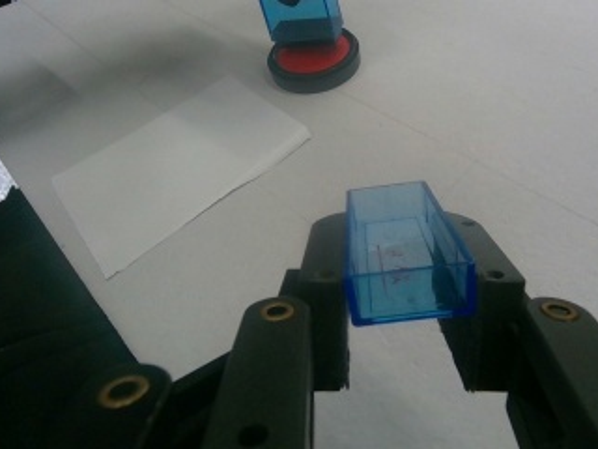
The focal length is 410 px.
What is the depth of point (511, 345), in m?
0.075
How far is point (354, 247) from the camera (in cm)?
9.1
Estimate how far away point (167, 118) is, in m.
0.297
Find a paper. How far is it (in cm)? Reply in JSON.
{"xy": [142, 186], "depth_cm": 26.0}
